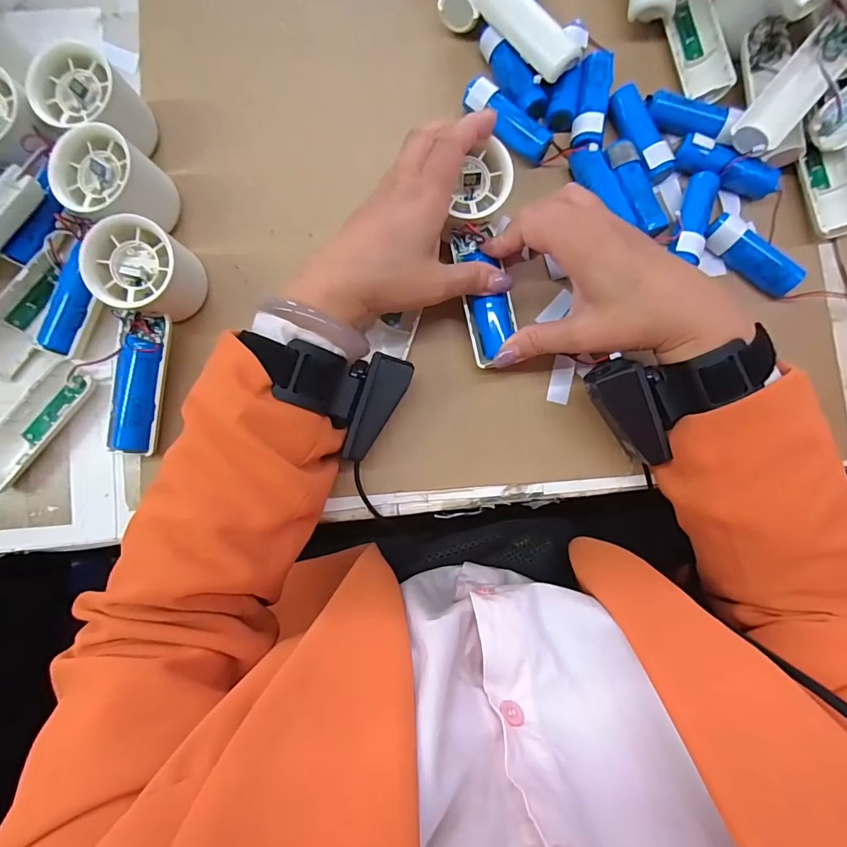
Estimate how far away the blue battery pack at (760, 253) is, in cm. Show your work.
Edges: (710, 225), (794, 290)
Real size ~ 7.7 cm
Size in pixels = sqrt((794 - 710)**2 + (290 - 225)**2) = 106 px
Focal length ~ 450 px
Depth = focal length * real size / size in pixels = 450 * 7.7 / 106 = 32.7 cm
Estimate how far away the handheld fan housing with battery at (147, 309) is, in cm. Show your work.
Edges: (115, 216), (151, 455)
Real size ~ 16.1 cm
Size in pixels = sqrt((151 - 115)**2 + (455 - 216)**2) = 242 px
Depth = focal length * real size / size in pixels = 450 * 16.1 / 242 = 29.9 cm
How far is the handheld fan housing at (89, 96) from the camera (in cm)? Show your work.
Edges: (24, 83), (157, 125)
Real size ~ 9.9 cm
Size in pixels = sqrt((157 - 24)**2 + (125 - 83)**2) = 139 px
Depth = focal length * real size / size in pixels = 450 * 9.9 / 139 = 32.1 cm
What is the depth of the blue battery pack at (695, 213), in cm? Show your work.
Edges: (707, 170), (684, 260)
Real size ~ 6.8 cm
Size in pixels = sqrt((707 - 684)**2 + (260 - 170)**2) = 93 px
Depth = focal length * real size / size in pixels = 450 * 6.8 / 93 = 32.9 cm
